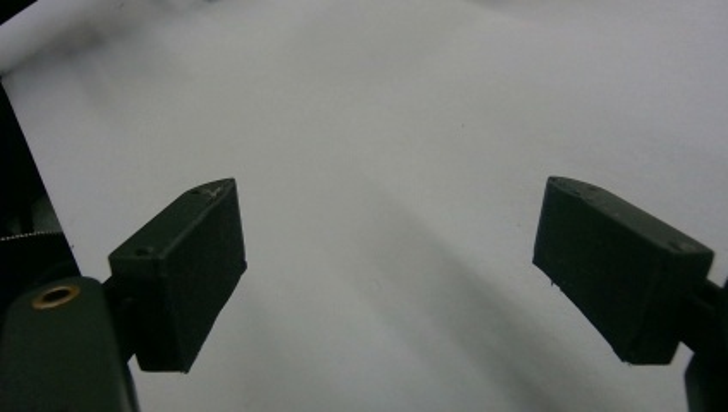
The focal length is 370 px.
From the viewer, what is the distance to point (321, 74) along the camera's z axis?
0.23 metres

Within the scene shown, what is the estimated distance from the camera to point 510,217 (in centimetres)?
15.0

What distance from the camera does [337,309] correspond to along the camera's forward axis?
14.9 cm

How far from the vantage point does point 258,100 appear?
0.23 m

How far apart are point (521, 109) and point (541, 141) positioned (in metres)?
0.02

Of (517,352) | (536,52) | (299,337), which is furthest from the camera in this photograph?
(536,52)

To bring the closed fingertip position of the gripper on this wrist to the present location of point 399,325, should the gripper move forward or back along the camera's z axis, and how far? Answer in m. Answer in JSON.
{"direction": "forward", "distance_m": 0.027}

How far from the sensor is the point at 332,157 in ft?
0.64

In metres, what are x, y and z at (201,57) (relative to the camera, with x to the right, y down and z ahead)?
(-0.123, -0.113, 0.282)

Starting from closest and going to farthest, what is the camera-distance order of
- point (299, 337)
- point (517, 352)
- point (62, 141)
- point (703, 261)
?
point (703, 261) < point (517, 352) < point (299, 337) < point (62, 141)

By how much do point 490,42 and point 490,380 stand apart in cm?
17.5

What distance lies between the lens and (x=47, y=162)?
0.27 m

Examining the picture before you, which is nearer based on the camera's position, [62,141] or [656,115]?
[656,115]

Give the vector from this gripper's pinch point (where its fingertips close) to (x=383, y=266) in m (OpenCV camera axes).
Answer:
(0.000, 0.019, 0.041)

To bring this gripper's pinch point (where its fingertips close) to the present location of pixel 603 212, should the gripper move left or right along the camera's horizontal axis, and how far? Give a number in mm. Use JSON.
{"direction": "right", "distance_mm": 42}

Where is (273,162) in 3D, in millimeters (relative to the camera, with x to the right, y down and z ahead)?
(-49, -24, 203)

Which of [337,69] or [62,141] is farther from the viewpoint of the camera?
[62,141]

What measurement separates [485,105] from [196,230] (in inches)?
6.06

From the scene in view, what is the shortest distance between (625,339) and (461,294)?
0.222ft

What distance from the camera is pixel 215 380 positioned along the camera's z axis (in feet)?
0.48

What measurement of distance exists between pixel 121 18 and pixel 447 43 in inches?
12.96

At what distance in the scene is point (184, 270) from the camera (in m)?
0.07

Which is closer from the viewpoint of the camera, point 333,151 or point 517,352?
point 517,352

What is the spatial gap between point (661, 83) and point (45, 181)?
362mm

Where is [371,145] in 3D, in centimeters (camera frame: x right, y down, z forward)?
(0.4, -3.1, 19.1)

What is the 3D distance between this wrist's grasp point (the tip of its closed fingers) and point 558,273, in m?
0.05

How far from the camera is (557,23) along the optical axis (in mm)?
202
